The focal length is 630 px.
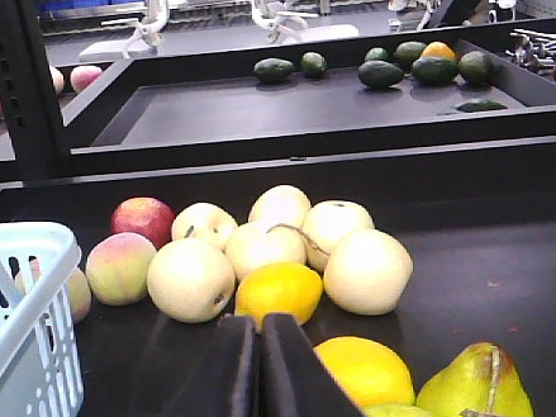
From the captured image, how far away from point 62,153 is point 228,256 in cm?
38.4

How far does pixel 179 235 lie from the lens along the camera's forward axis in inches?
27.12

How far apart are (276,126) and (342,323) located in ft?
2.145

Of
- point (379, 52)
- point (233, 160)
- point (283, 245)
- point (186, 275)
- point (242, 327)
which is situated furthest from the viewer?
point (379, 52)

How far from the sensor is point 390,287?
22.80 inches

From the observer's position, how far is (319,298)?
0.601 meters

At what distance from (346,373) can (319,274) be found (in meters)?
0.215

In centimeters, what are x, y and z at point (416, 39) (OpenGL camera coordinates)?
(33.8, 41.5, -156.1)

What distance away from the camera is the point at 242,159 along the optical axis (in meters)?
0.925

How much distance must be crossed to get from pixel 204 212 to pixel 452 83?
2.830ft

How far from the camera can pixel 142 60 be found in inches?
62.21

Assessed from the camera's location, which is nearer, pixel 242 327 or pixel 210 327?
pixel 242 327

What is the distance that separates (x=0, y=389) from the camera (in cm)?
36.9

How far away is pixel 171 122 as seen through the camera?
50.51 inches

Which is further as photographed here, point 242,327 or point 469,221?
point 469,221

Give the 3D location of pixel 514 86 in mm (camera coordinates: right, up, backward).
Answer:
(456, 235, -1235)

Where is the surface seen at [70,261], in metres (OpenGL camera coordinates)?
(-0.151, -0.039, -0.450)

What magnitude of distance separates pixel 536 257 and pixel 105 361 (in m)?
0.457

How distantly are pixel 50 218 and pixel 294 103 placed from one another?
25.28 inches

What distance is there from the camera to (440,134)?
35.88 inches

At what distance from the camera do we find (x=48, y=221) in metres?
0.848

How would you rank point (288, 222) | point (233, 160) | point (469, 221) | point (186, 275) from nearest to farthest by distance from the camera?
point (186, 275), point (288, 222), point (469, 221), point (233, 160)

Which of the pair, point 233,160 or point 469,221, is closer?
point 469,221
